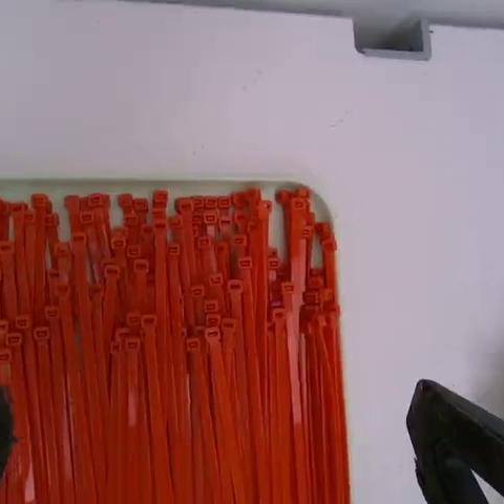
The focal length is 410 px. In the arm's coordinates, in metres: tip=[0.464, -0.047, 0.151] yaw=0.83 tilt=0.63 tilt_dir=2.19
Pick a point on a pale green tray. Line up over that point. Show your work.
Pale green tray: at (118, 184)
Where the gripper would land: (170, 353)
Offset right in the image ≈ -0.035 m
Offset up in the image ≈ 0.108 m
Image right, in the arm's axes = (cos(yaw), sin(yaw)) = (cos(0.83), sin(0.83)) = (0.675, 0.738)
Image up, in the arm's axes = (-sin(yaw), cos(yaw)) = (-0.738, 0.675)
Move = offset right × image right + offset up × image up = -0.035 × (0.675, 0.738) + 0.108 × (-0.738, 0.675) = (-0.103, 0.047) m
New position = tip + move = (0.464, -0.047) + (-0.103, 0.047) = (0.361, 0.000) m
Length of the move = √((-0.103)² + 0.047²) = 0.113 m
Lined up already (within 0.02 m)? 0.113 ≥ 0.02, so no
